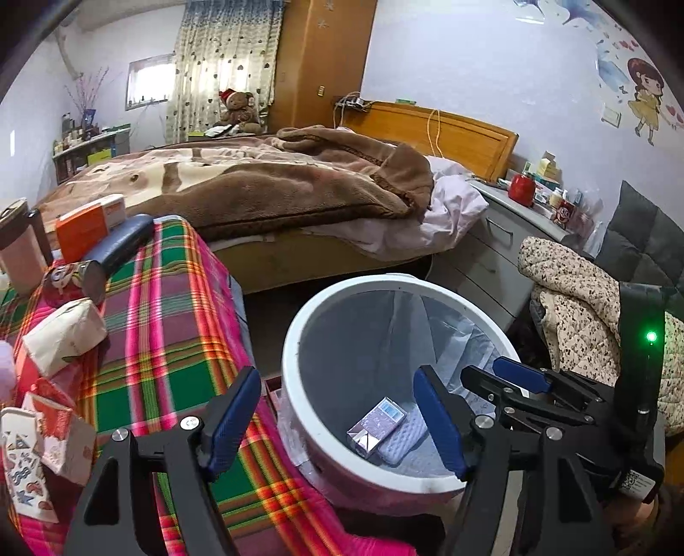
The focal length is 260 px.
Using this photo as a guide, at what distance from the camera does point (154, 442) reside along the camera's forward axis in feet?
0.207

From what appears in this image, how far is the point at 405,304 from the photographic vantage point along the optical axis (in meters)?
0.317

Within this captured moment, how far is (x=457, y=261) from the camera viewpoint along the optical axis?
82.6 cm

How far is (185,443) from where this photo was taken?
62mm

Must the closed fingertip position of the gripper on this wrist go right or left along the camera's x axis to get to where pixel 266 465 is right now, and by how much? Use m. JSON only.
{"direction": "left", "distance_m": 0.045}

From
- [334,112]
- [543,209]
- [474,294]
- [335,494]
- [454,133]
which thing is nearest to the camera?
[335,494]

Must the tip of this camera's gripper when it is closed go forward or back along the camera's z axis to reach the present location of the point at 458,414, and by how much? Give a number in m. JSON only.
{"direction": "back", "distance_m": 0.050}

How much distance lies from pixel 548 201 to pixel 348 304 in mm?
845

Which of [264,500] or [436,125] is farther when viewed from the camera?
[436,125]

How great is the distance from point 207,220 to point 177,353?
43.5 centimetres

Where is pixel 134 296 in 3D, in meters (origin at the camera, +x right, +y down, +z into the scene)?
(-0.220, -0.004, 0.221)

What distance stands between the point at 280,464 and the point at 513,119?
1.419 meters

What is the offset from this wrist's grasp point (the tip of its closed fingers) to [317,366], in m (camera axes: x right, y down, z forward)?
(-0.022, 0.033, 0.131)

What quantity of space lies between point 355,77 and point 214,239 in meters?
1.976

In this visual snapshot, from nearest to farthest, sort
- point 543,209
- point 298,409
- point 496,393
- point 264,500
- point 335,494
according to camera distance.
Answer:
point 264,500, point 496,393, point 298,409, point 335,494, point 543,209

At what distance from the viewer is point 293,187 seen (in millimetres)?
612

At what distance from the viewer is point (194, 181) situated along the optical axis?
685 mm

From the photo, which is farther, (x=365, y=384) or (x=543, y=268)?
(x=543, y=268)

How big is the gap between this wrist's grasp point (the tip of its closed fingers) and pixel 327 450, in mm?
65

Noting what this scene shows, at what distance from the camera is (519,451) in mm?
61

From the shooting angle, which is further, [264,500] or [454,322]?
[454,322]

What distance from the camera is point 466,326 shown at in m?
0.292

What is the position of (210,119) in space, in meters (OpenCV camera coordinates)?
(-1.223, -1.715, 1.830)

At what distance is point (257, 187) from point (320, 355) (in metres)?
0.484

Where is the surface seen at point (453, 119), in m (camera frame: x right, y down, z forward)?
(0.571, -0.898, 0.992)

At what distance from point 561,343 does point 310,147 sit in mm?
1296

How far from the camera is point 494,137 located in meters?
0.845
